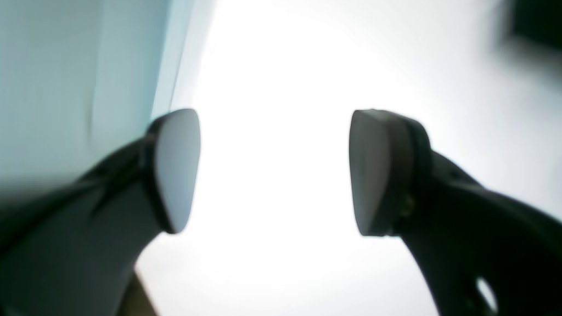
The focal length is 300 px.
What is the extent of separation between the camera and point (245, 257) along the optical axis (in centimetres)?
40.4

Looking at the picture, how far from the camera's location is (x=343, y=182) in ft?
0.92

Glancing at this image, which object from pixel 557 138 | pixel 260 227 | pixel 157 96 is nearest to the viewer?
pixel 557 138

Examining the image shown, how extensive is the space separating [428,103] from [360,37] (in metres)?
0.08

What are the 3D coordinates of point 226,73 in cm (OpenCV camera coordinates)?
(-7.3, -11.4, 39.5)

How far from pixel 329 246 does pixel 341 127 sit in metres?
0.12

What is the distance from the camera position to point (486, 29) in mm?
190

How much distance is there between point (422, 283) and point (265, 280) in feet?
0.66

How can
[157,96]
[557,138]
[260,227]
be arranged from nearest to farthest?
[557,138] < [260,227] < [157,96]

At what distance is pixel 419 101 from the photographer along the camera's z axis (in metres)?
0.23

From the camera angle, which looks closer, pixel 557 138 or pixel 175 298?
pixel 557 138

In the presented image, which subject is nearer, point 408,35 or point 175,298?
point 408,35

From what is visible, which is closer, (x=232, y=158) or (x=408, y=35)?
(x=408, y=35)

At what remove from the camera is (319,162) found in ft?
0.98

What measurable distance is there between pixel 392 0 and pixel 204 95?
292mm

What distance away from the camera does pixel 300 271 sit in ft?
1.09

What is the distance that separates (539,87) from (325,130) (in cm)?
16.0

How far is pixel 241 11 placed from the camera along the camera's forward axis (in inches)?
14.32

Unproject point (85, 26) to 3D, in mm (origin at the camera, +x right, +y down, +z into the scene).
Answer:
(-282, -190, 416)

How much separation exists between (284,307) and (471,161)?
265 mm

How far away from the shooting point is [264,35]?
1.114 feet

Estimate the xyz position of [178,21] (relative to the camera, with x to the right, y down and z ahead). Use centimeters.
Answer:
(-15.8, -21.0, 44.7)

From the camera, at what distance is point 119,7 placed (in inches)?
16.53
